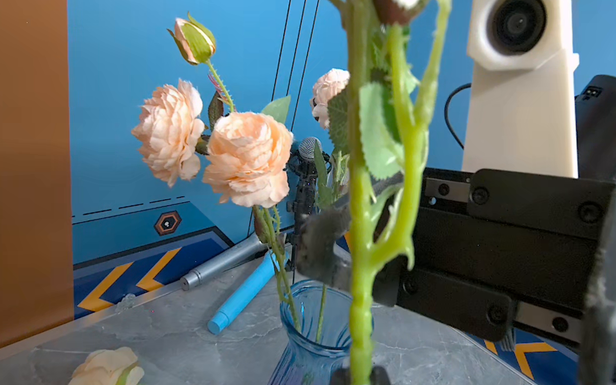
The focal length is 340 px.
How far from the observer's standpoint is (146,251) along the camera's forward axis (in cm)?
63.3

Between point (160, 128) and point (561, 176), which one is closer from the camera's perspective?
point (561, 176)

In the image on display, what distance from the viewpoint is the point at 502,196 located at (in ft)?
0.434

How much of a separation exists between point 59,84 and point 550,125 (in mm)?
513

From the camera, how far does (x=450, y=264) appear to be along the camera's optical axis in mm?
153

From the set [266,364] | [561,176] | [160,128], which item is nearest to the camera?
[561,176]

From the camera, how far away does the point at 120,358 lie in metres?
0.473

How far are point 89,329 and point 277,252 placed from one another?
0.397 m

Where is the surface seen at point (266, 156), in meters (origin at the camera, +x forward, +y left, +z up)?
(0.257, 0.029, 0.025)

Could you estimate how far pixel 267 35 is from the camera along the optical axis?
24.17 inches

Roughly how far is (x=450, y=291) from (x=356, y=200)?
0.327ft

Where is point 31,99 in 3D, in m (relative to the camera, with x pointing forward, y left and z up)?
(0.438, 0.306, 0.098)

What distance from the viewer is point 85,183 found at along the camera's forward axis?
52.0 centimetres

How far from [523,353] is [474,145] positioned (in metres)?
0.749

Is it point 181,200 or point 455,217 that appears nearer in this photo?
point 455,217

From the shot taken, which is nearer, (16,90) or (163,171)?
(163,171)

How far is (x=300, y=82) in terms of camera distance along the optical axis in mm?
723

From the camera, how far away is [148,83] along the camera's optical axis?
0.514 m

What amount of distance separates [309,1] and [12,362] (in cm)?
67.8

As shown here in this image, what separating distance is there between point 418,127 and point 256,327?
601 mm

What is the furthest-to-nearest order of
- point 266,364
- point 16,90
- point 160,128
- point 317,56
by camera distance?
point 317,56, point 266,364, point 16,90, point 160,128

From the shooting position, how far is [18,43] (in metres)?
0.408

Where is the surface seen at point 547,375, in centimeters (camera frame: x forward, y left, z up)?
(64.4, -51.1, -36.7)
